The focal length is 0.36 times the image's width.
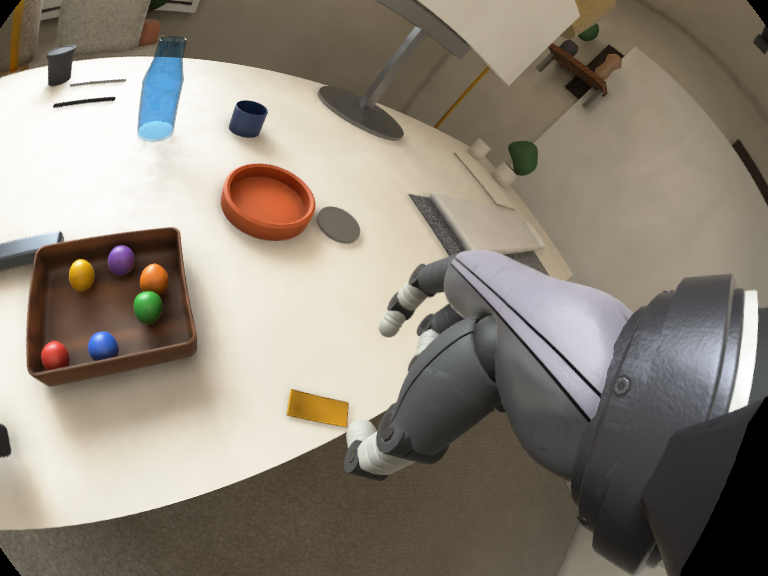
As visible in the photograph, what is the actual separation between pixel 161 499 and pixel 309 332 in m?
0.216

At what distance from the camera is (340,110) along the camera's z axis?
627mm

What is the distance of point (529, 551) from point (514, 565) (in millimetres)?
175

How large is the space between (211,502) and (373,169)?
3.390ft

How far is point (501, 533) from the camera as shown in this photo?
0.985 metres

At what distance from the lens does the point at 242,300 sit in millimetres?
252

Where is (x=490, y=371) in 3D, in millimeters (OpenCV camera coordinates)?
(29, 23, 70)

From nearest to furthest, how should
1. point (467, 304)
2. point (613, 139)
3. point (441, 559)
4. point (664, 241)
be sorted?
point (467, 304) < point (441, 559) < point (664, 241) < point (613, 139)

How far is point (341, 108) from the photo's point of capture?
637mm

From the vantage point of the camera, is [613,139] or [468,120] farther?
[468,120]

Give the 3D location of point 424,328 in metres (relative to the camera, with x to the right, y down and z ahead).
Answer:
(0.024, 0.024, 0.163)

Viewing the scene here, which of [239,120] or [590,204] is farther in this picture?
[590,204]

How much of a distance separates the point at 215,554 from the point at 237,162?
1.037 metres

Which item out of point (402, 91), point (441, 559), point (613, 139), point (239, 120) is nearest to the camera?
point (239, 120)

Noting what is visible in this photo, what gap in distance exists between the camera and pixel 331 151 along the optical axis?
502 mm

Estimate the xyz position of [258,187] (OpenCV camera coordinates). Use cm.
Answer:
(-17.1, -13.7, 33.7)

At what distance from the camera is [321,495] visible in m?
0.760

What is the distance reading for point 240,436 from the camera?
18.6 cm

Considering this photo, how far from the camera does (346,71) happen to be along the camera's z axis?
1599mm

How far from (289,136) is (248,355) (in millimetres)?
418

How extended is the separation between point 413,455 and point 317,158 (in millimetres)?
495

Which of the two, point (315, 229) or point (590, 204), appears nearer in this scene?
point (315, 229)

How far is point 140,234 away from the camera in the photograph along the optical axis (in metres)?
0.186
